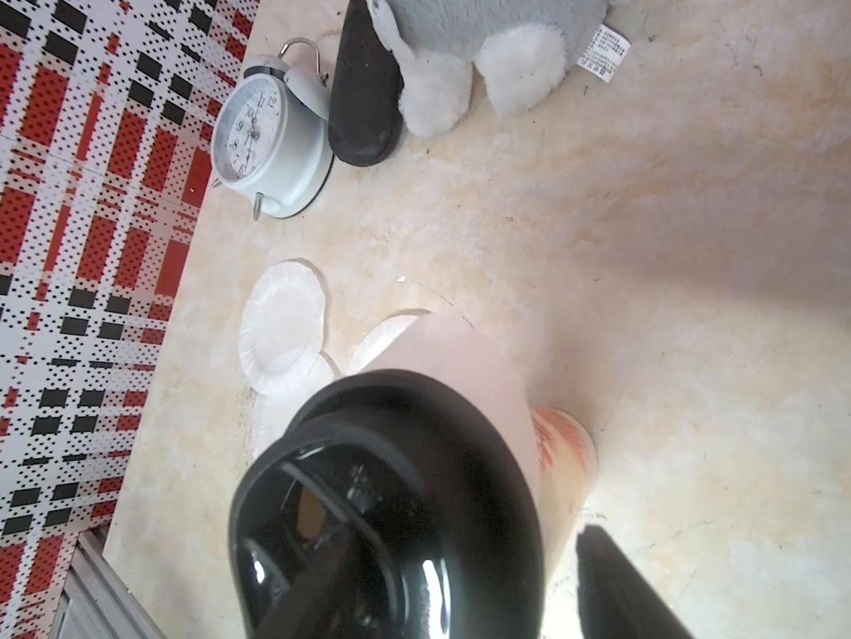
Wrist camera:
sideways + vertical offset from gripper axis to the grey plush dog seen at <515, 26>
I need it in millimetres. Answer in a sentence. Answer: To line the gripper up with the grey plush dog seen at <515, 26> in its own frame, it should move 29 mm to the right and 134 mm up.
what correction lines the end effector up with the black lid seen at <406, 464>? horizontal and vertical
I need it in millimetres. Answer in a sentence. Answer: Move the gripper 13 mm to the left and 25 mm up.
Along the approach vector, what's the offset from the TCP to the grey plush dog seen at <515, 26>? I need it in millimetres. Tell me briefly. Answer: About 240 mm, forward only.
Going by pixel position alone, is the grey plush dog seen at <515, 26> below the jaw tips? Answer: No.
